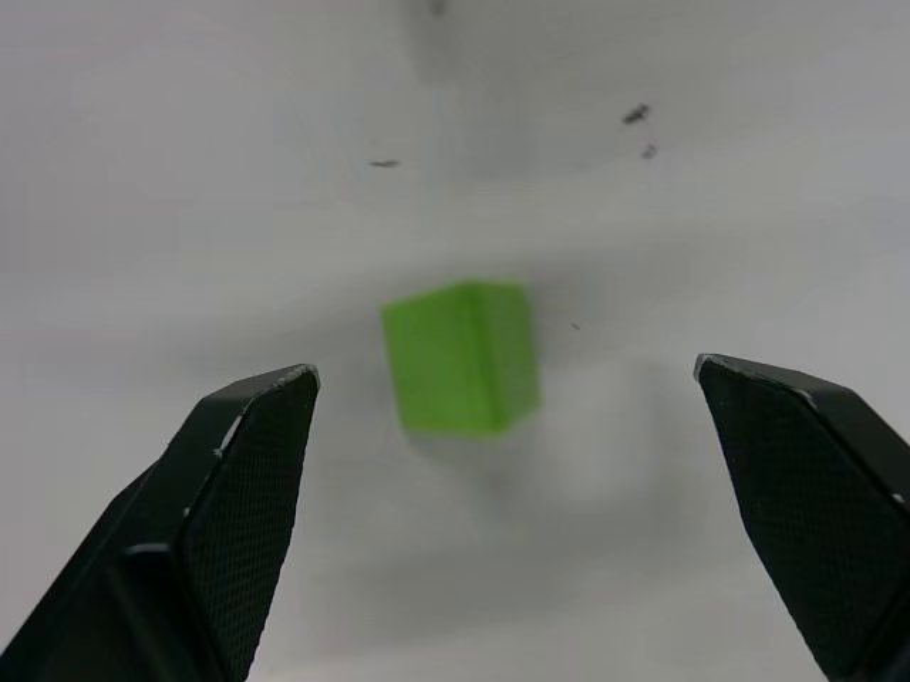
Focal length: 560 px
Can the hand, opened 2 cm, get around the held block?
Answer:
I can't find the held block in this picture.
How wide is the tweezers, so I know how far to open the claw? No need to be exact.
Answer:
I'd need a view that shows the tweezers, and this one doesn't.
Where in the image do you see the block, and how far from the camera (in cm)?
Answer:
[462, 357], 12 cm
